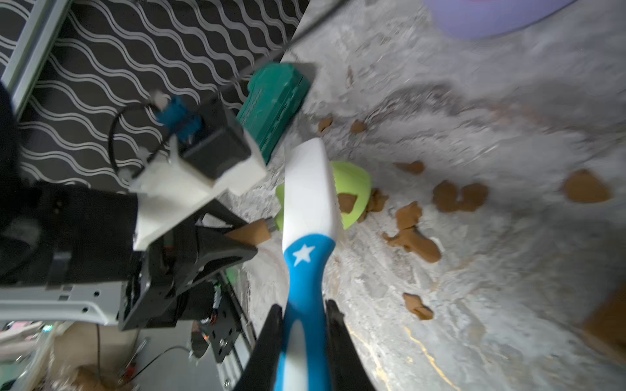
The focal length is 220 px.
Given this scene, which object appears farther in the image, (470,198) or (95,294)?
(95,294)

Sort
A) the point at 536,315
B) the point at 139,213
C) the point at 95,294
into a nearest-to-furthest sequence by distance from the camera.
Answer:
the point at 139,213, the point at 536,315, the point at 95,294

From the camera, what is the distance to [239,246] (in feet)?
0.645

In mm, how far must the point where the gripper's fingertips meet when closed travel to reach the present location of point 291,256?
29

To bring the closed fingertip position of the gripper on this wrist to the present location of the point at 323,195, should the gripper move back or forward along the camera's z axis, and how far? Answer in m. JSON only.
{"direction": "forward", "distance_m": 0.041}

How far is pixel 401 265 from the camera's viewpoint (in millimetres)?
224

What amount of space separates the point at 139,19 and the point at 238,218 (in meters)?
0.516

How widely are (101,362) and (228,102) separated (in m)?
0.708

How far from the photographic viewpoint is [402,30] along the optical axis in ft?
1.063

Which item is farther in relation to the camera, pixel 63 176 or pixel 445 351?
pixel 63 176

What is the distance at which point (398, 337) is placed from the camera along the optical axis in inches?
8.11

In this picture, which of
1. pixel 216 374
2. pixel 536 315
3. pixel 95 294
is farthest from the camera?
pixel 216 374

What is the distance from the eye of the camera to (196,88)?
556mm

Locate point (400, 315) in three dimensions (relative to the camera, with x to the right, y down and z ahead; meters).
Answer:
(0.094, 0.112, 0.211)

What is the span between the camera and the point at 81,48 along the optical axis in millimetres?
425

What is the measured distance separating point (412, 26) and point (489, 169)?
0.233 m

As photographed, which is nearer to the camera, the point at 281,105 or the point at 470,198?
the point at 470,198

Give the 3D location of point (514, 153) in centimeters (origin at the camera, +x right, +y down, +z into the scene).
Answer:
(18.4, -3.0, 19.0)

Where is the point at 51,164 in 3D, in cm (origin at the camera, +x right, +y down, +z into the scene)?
(-51.7, -5.1, 44.8)

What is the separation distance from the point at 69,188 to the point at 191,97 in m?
0.502

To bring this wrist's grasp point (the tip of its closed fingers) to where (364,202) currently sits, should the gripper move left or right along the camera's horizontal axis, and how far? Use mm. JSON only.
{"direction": "right", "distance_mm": 54}

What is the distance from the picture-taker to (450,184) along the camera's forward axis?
216 millimetres

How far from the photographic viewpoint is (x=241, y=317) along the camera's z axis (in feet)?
1.199

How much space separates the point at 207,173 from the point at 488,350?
0.232 metres

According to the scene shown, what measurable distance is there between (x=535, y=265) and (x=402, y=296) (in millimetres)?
101

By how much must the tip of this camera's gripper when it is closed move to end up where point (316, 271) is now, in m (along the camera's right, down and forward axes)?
(0.001, -0.016, 0.007)

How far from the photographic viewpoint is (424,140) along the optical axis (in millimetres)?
249
